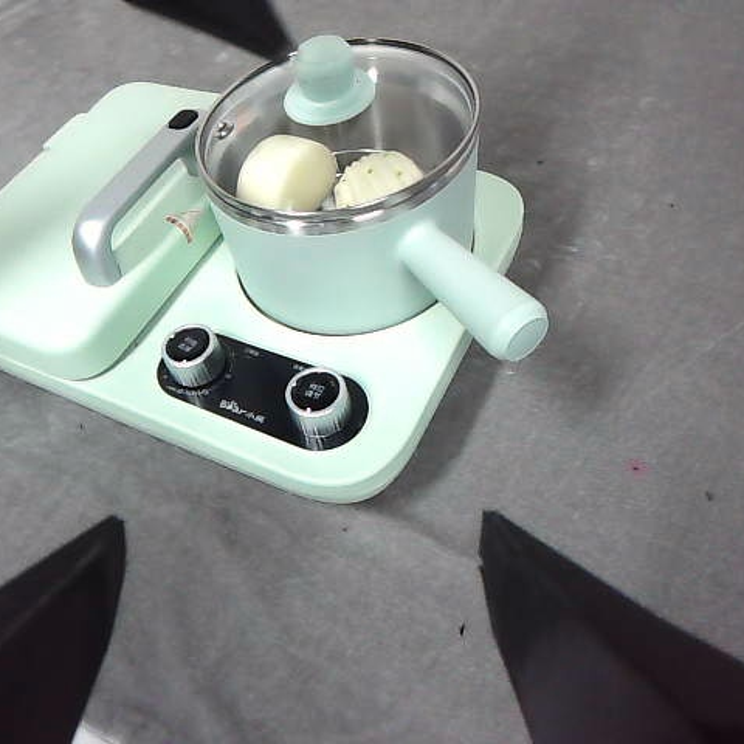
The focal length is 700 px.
The move from the ridged bun at [380, 177] to the smooth bun at [284, 172] in camera left/right, up/down and forward/back is 0.054 metres left, 0.007 metres up and 0.017 metres forward.
Increasing the gripper's distance from the steamer requires a lateral move to the left.
